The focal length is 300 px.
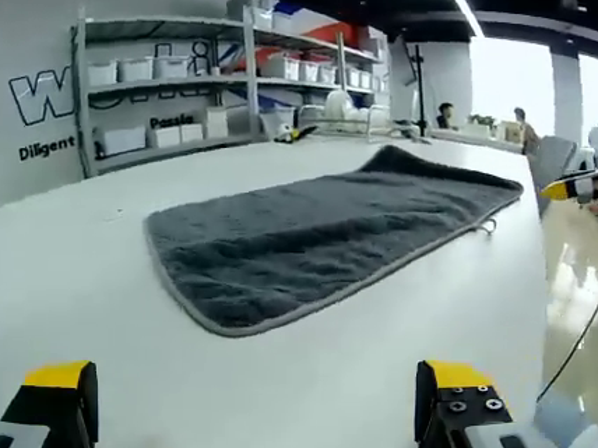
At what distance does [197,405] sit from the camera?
0.437ft

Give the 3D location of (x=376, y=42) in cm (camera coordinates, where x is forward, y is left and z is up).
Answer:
(455.0, -152.6, 327.9)

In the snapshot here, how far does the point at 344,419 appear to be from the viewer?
0.128 m

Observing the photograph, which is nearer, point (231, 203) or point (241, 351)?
point (241, 351)

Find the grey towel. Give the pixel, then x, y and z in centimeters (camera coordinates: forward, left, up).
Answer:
(319, 237), at (30.2, -2.1, -1.4)

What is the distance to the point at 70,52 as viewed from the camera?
1.694 meters

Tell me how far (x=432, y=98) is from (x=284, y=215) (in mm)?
7167

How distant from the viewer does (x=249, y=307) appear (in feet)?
0.669

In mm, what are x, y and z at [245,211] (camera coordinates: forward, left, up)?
(402, 73, 17)

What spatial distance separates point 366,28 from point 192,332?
6.074m

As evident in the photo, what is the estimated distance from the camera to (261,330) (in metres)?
0.192

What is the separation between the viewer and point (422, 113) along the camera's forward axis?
217.6 cm

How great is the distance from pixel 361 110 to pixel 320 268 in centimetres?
125.7

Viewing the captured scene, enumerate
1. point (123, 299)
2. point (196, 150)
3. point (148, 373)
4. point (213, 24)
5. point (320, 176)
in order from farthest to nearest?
point (196, 150)
point (213, 24)
point (320, 176)
point (123, 299)
point (148, 373)

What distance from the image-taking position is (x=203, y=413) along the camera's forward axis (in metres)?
0.128

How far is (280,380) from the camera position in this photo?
0.154 meters

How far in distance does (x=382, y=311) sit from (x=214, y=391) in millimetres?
133

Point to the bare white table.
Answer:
(11, 307)

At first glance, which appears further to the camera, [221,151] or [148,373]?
[221,151]
